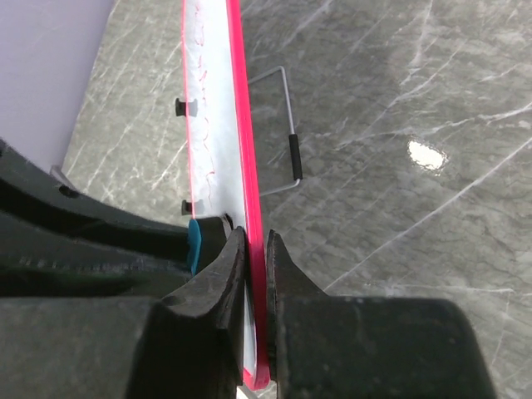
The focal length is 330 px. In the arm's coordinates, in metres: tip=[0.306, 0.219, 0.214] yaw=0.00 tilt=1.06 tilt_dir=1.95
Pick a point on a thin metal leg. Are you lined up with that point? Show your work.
Thin metal leg: at (276, 70)
Going straight down, the gripper lands at: (385, 229)
Gap right in the picture ≈ -0.126 m
Gap up in the picture ≈ 0.191 m
Picture right, in the arm's axes = (cos(yaw), sin(yaw)) = (cos(0.00), sin(0.00)) = (1.000, 0.000)
Picture up, in the arm's axes = (-sin(yaw), cos(yaw)) = (0.000, 1.000)
Move = gap right * picture right + gap up * picture up = -0.126 * (1.000, 0.000) + 0.191 * (0.000, 1.000) = (-0.126, 0.191) m
Goal = tip + move = (0.306, 0.219) + (-0.126, 0.191) = (0.180, 0.410) m
Length of the move = sqrt((-0.126)^2 + 0.191^2) = 0.229 m
Lined up (within 0.02 m)? 0.229 >= 0.02, so no
